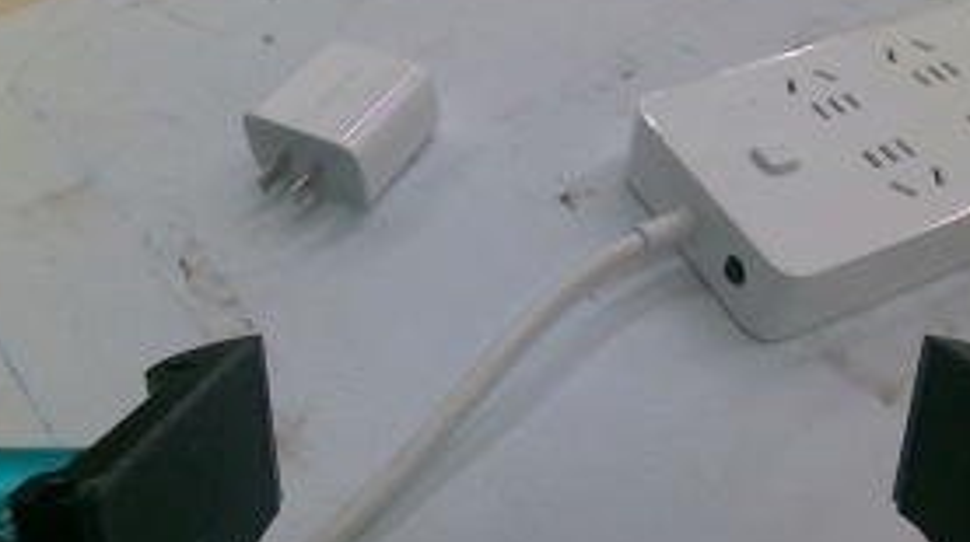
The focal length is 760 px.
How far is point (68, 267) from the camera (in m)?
0.239
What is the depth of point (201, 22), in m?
0.314
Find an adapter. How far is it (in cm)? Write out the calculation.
Location: (341, 120)
Endpoints: (284, 180), (419, 64)
Apparent size = √((419 − 284)² + (180 − 64)²) = 178 px
True size ≈ 6.1 cm
Depth = focal length × true size ÷ apparent size = 760 × 6.1 ÷ 178 = 26.0 cm
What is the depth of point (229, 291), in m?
0.234
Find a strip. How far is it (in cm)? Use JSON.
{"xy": [929, 134], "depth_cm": 23.5}
